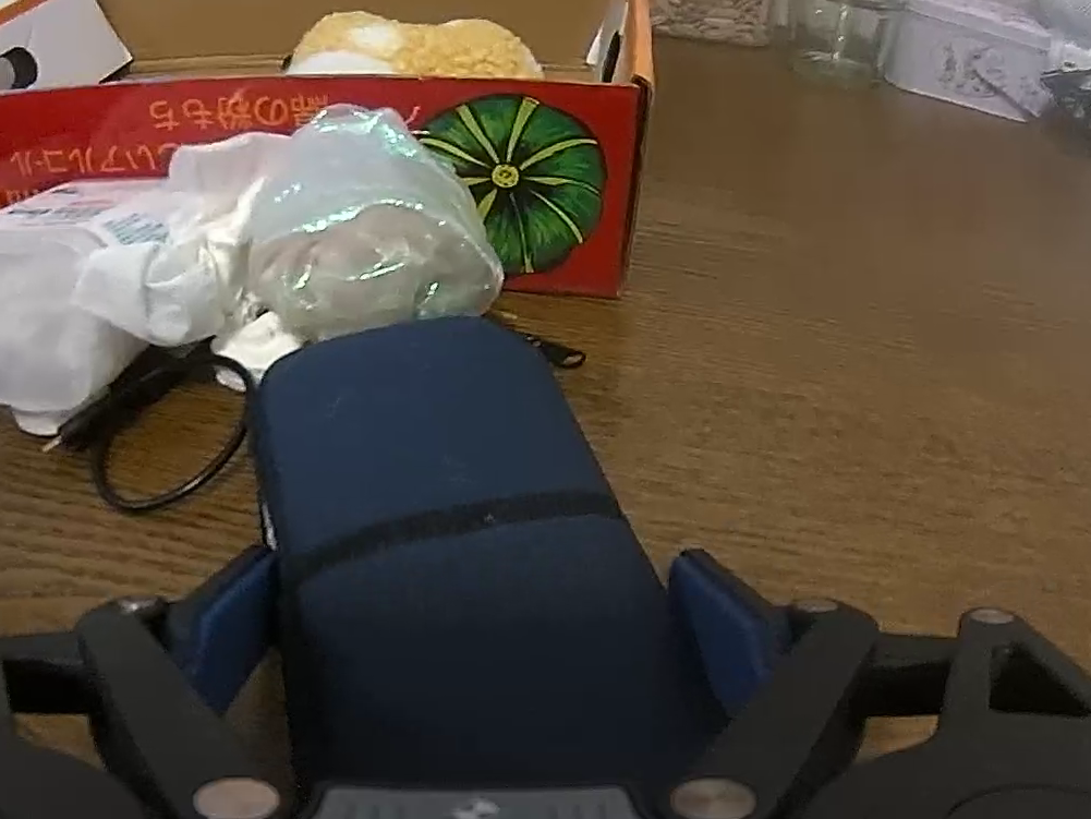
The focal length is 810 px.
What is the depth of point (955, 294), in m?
0.258
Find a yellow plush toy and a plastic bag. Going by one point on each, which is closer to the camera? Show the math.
Yellow plush toy: pixel (456, 48), depth: about 29.6 cm
Plastic bag: pixel (365, 230), depth: about 18.6 cm
Compare the depths: 18.6 < 29.6
Answer: plastic bag
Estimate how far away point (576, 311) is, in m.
0.246
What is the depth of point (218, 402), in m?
0.214
